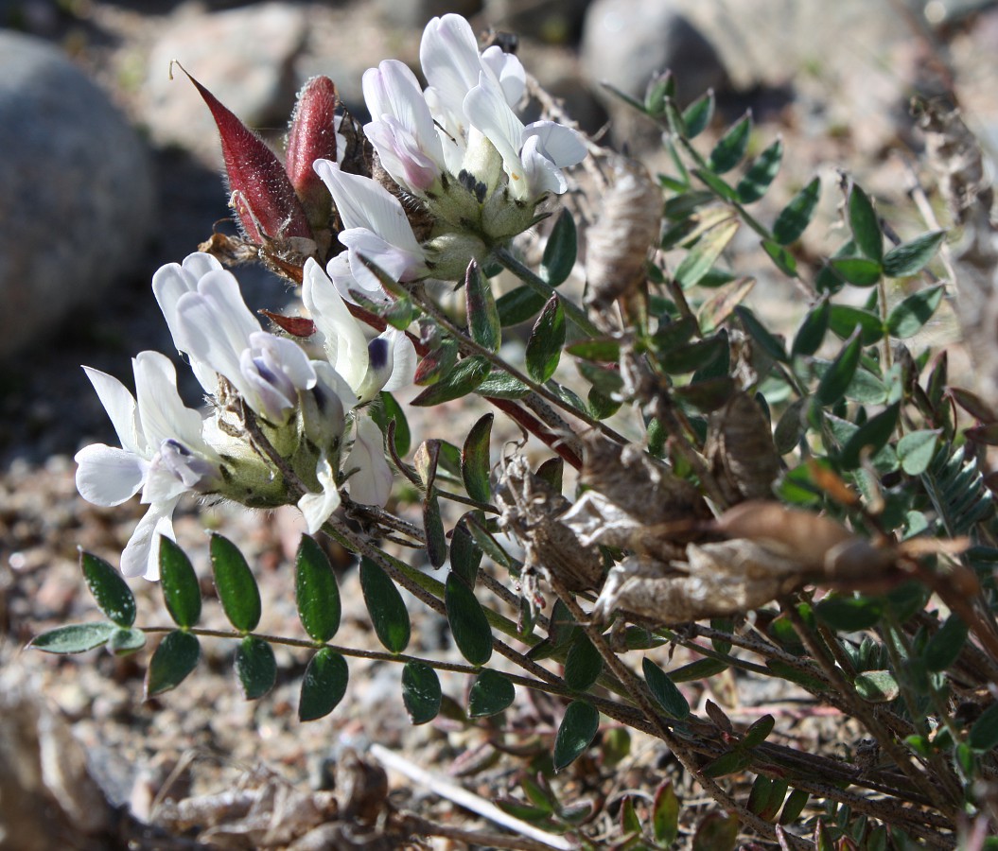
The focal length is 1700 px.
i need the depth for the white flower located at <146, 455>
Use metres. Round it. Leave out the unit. 0.15
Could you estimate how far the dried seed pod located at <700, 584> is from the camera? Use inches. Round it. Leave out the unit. 5
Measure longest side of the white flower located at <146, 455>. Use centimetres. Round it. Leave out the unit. 2
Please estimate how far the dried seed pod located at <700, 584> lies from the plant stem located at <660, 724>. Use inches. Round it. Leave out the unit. 1
